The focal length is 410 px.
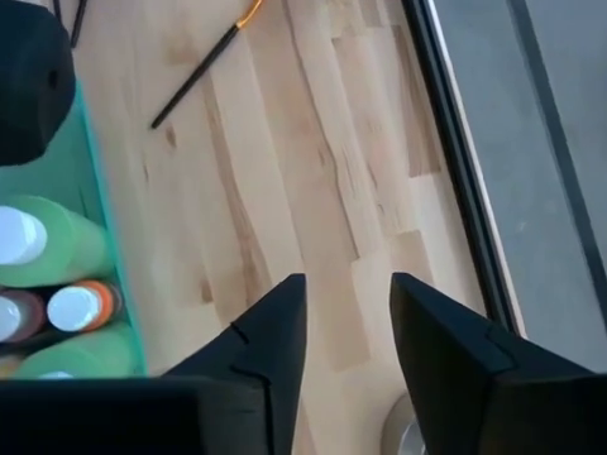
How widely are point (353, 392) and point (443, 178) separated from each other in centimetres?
24.0

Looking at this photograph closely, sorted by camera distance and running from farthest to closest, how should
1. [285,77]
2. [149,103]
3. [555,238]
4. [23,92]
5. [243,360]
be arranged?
[555,238] → [285,77] → [149,103] → [23,92] → [243,360]

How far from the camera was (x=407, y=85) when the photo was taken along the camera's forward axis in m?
0.447

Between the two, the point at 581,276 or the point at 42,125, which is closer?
the point at 42,125

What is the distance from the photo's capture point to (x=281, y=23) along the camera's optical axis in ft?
1.378

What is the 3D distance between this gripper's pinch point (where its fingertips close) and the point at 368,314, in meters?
0.307

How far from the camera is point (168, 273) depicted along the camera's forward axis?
366mm

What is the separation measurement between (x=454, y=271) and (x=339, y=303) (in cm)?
13.4

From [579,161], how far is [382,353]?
5.296 feet

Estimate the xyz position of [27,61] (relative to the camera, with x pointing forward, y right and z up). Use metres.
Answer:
(0.137, -0.090, 0.054)

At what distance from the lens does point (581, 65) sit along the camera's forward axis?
65.15 inches

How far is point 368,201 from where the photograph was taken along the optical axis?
41.9 centimetres

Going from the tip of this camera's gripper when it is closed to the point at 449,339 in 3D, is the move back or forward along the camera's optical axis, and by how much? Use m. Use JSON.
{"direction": "back", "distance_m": 0.037}

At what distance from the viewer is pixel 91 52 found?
1.222ft

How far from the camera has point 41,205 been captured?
0.729 ft

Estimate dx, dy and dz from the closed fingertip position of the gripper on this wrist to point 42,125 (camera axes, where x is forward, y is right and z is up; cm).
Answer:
(3.1, -10.2, 5.2)

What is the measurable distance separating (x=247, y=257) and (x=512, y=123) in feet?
4.852

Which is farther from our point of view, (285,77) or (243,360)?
(285,77)

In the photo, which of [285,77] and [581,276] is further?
[581,276]

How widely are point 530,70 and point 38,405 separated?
190.9cm

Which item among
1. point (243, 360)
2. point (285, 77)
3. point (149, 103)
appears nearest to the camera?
point (243, 360)

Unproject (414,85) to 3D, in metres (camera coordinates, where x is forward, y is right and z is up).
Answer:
(0.449, 0.122, 0.157)

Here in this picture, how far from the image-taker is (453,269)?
433 mm

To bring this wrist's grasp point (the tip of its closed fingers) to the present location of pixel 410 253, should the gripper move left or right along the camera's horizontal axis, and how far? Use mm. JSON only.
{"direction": "right", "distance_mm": 96}

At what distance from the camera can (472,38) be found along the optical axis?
1.522 meters

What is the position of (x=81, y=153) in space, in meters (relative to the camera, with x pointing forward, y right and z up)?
(0.361, -0.191, 0.064)

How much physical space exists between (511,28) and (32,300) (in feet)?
6.068
